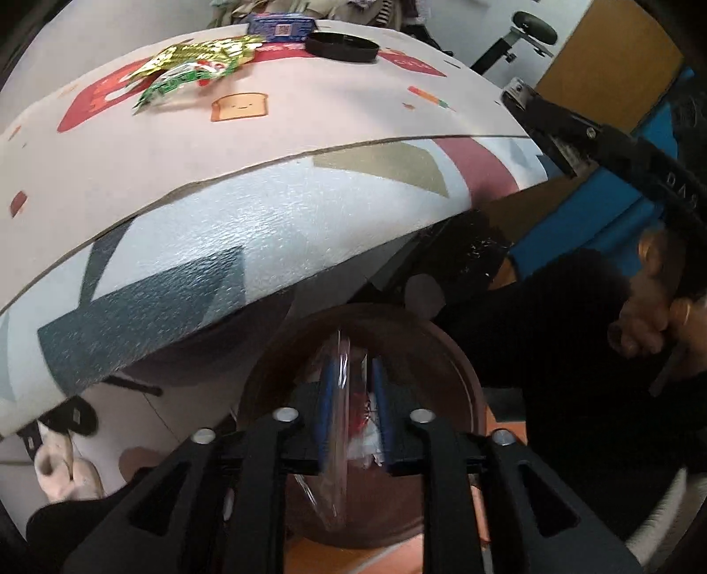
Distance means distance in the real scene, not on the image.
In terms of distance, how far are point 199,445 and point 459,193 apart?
0.637 feet

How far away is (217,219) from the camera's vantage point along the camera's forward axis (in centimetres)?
10.8

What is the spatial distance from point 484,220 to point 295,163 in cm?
100.3

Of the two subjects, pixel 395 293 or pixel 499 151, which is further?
pixel 395 293

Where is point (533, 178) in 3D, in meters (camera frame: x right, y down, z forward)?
(0.194, -0.122, 0.222)

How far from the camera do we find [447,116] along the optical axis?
20.6 centimetres

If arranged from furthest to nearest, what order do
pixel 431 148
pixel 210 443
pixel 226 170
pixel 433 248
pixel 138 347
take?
pixel 433 248 → pixel 431 148 → pixel 226 170 → pixel 138 347 → pixel 210 443

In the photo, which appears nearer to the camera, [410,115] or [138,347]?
[138,347]

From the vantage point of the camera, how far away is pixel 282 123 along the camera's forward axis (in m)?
0.143

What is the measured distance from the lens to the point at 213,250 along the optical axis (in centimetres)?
10.3

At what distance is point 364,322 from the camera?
285 millimetres

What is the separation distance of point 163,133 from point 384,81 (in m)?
0.211

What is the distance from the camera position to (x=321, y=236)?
12.2 centimetres

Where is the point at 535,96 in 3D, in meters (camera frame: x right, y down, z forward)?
(0.099, -0.106, 0.090)

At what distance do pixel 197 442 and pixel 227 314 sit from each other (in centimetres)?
5.5

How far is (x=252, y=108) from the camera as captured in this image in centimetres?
14.5

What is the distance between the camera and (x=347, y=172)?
0.452 ft
